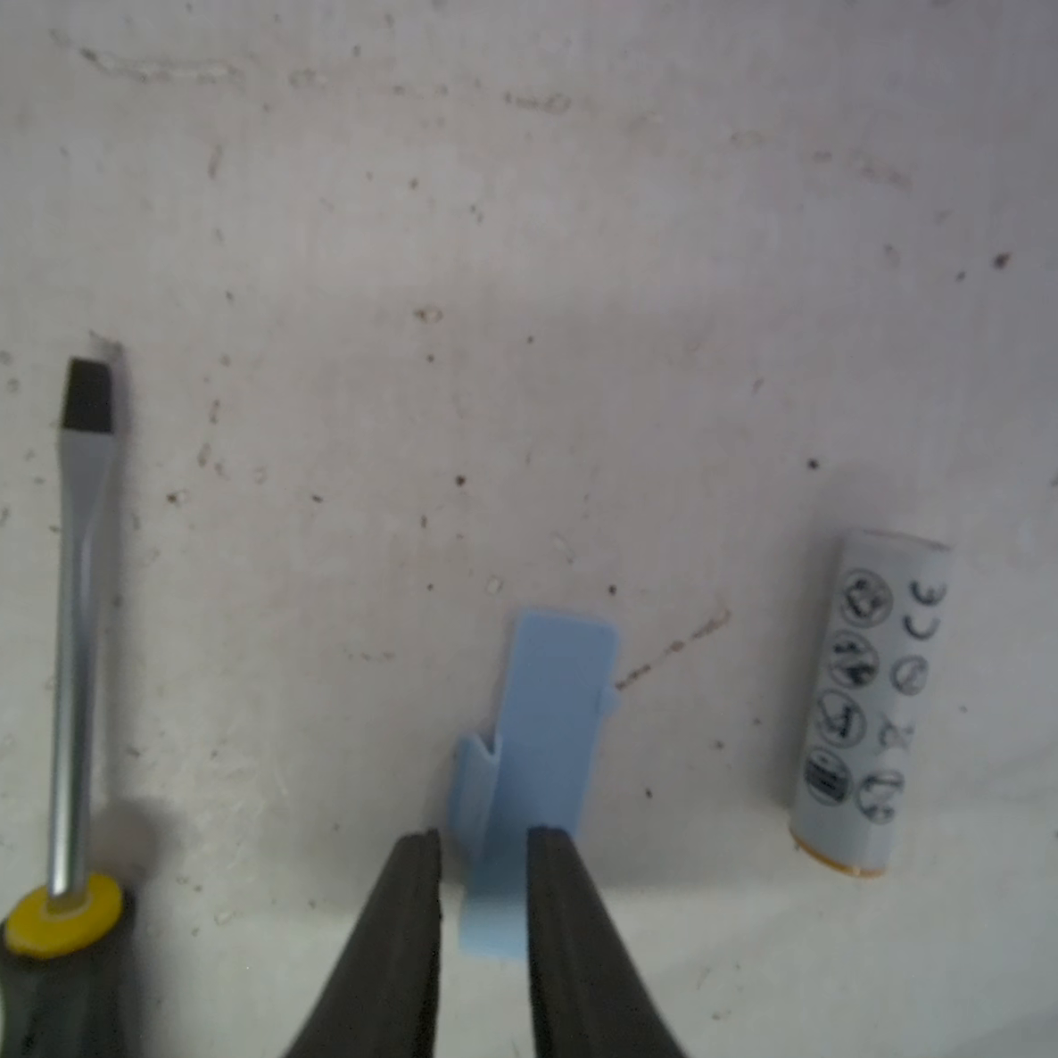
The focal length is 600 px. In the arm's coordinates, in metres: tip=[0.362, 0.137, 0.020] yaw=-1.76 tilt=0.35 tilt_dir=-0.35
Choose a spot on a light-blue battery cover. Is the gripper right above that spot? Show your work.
Light-blue battery cover: at (550, 706)
Going straight down, the gripper lands at: (479, 845)
Offset right in the picture ≈ 0.011 m
Offset up in the picture ≈ 0.023 m
Picture right, in the arm's axes = (cos(yaw), sin(yaw)) = (cos(-1.76), sin(-1.76)) = (-0.188, -0.982)
Picture up, in the arm's axes = (-sin(yaw), cos(yaw)) = (0.982, -0.188)
Move = offset right × picture right + offset up × picture up = 0.011 × (-0.188, -0.982) + 0.023 × (0.982, -0.188) = (0.021, -0.015) m
Target = tip + move = (0.362, 0.137) + (0.021, -0.015) = (0.383, 0.122) m
Distance to move = √(0.021² + (-0.015)²) = 0.026 m
Lined up (within 0.02 m)? 0.026 ≥ 0.02, so no
